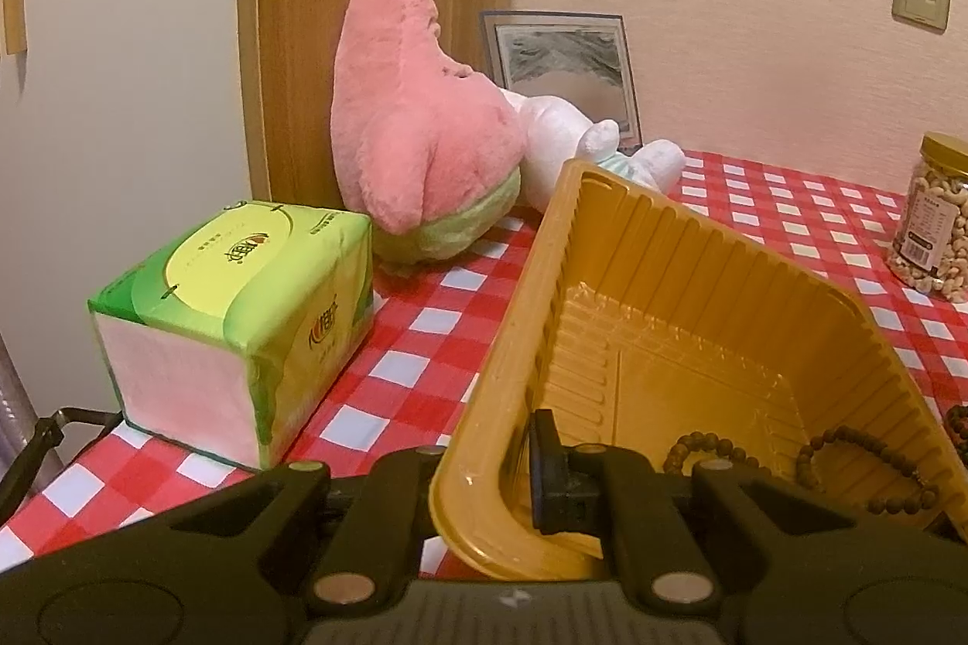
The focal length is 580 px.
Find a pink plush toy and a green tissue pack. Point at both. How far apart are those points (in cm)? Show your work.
Pink plush toy: pixel (414, 118), depth ~ 34.2 cm
Green tissue pack: pixel (236, 327), depth ~ 20.9 cm
Gap across the image ~ 12.8 cm
Depth gap = 34.2 - 20.9 = 13.3 cm
Distance = sqrt(gap across the image**2 + depth gap**2) = sqrt(12.8**2 + 13.3**2) = 18.5 cm
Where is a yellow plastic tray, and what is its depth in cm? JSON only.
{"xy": [692, 304], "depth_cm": 31.9}
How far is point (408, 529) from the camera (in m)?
0.076
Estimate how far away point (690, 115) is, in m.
0.729
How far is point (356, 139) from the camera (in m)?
0.356
